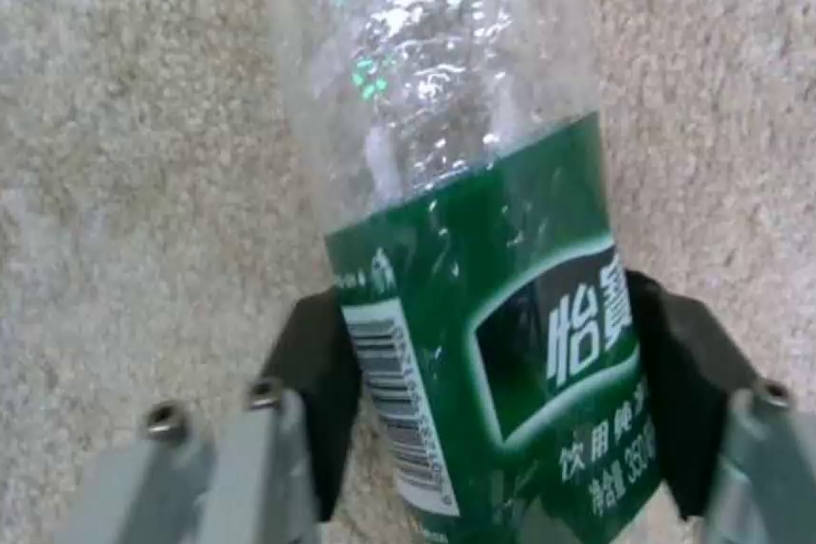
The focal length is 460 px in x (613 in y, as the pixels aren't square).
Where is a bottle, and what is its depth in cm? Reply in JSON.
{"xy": [529, 330], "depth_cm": 8.4}
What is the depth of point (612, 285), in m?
0.09
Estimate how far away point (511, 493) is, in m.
0.09
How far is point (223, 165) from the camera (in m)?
0.13
